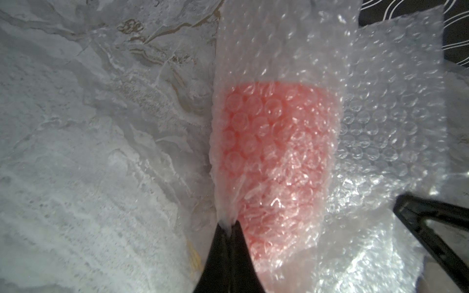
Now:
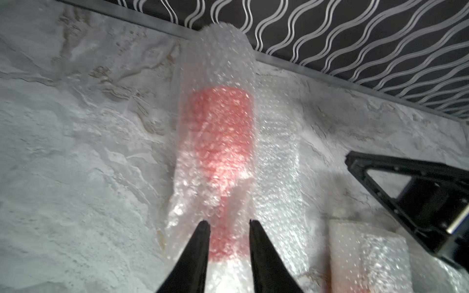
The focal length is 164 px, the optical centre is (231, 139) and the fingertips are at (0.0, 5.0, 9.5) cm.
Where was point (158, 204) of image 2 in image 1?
[190, 206]
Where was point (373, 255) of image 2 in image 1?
out of view
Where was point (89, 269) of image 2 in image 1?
[103, 277]
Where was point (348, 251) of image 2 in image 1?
out of view
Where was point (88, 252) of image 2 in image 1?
[103, 255]
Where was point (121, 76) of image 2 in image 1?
[155, 34]
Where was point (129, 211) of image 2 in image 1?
[155, 211]
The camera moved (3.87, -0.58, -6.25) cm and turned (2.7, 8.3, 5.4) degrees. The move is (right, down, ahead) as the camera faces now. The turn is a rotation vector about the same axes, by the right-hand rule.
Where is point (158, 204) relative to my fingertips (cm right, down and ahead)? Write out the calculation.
Match in image 1: (190, 206)
Lens distortion: small
Without the rotation = (190, 206) rotated by (-2.7, -8.3, -5.4) degrees = (170, 224)
Parallax in y = 224 - 204 = 20 px
Pixels from centre = 224 - 139 = 85 px
Depth = (focal length × move down - pixels from centre × move ahead) / parallax = (164 × (-0.58) - 85 × (-6.25)) / 20 = (-95.12 - (-531.25)) / 20 = 436.13 / 20 = 21.8 cm
Right of the camera ≈ -9.7 cm
Down from the camera ≈ 8.1 cm
Offset = (right, down, depth) - fingertips = (-9.7, 8.1, 21.8) - (0.0, 5.0, 9.5) = (-9.7, 3.1, 12.3) cm
If I closed now, would that point be between the fingertips? no
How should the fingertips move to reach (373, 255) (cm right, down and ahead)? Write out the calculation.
Match in image 1: out of view, so can't triangulate
Estimated depth ≈ 21.4 cm
Right of the camera ≈ 18.6 cm
Down from the camera ≈ 14.2 cm
Offset = (right, down, depth) - fingertips = (18.6, 14.2, 21.4) - (0.0, 5.0, 9.5) = (18.6, 9.2, 11.9) cm
If I closed now, would that point be between the fingertips? no
